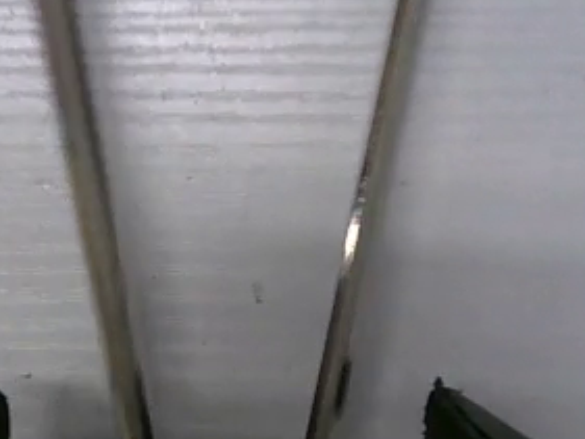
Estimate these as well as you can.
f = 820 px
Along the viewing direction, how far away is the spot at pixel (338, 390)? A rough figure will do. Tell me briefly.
Somewhere near 6 inches.
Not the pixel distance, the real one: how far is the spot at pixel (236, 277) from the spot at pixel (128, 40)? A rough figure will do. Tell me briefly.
Best guess: 2 inches.
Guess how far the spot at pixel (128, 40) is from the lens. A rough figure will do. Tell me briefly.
Close to 6 inches.
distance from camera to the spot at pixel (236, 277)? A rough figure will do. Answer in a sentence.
It's roughly 6 inches from the lens.
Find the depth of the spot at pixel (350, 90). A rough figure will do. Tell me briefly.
Looks like 6 inches.
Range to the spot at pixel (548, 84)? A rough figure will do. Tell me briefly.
6 inches, roughly.
